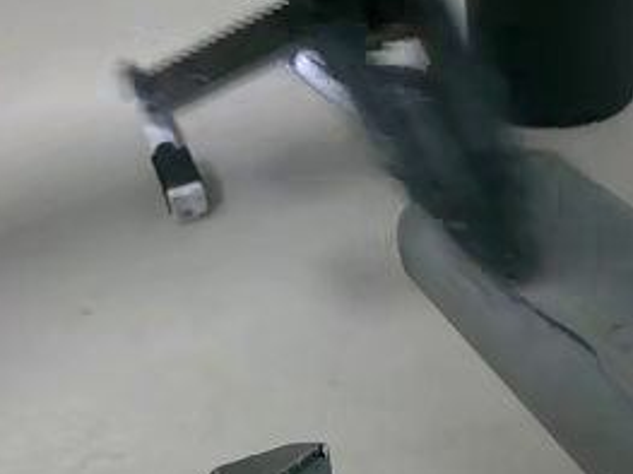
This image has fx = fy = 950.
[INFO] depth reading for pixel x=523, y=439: 17.1 centimeters.
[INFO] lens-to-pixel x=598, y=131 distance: 25.4 centimeters.
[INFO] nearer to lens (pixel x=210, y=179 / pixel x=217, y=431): Pixel x=217, y=431.
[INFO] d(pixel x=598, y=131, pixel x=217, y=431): 13.3 centimeters.
